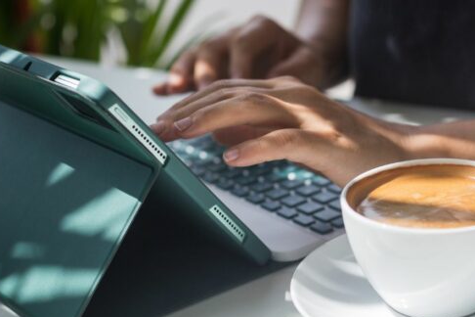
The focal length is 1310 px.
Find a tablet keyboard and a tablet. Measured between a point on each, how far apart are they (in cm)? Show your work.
Tablet keyboard: pixel (267, 184), depth ≈ 87.7 cm
Tablet: pixel (71, 113), depth ≈ 73.1 cm
Gap across the image ≈ 11.9 cm
Depth gap = 87.7 − 73.1 = 14.6 cm
Total distance = √(gap across the image² + depth gap²) = √(11.9² + 14.6²) = 18.8 cm
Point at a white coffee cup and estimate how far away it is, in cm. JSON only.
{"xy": [449, 252], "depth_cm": 66.4}
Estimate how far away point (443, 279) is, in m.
0.676
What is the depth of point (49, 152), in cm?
77.5
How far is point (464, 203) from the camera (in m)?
0.704
